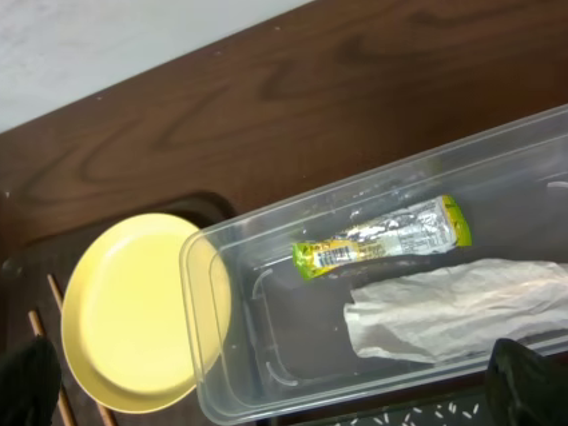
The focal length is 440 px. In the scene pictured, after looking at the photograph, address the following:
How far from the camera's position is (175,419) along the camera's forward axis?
0.384 meters

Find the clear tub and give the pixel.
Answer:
(231, 378)

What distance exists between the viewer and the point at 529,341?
31.3 cm

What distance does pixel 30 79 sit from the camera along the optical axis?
0.492 metres

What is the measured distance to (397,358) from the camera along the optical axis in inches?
12.91

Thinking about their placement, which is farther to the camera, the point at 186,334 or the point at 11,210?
the point at 11,210

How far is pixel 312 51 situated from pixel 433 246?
0.246m

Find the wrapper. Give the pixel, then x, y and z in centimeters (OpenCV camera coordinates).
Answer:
(380,239), at (7.4, 2.1, 34.0)

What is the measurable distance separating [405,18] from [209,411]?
397mm

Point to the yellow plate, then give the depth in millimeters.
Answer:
(132, 311), 428 millimeters

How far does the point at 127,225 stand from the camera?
442mm

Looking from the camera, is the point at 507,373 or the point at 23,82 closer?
the point at 507,373

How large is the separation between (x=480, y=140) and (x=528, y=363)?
244mm

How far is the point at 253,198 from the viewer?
0.428m

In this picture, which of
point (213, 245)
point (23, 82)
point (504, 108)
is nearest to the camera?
point (213, 245)

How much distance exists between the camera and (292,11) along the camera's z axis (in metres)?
0.481

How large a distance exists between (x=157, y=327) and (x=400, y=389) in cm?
22.9

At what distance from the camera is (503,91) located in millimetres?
386

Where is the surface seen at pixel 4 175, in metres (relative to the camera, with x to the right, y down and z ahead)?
(-0.361, -0.048, 0.543)

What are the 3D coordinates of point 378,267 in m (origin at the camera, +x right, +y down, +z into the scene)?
(0.079, 0.046, 0.364)
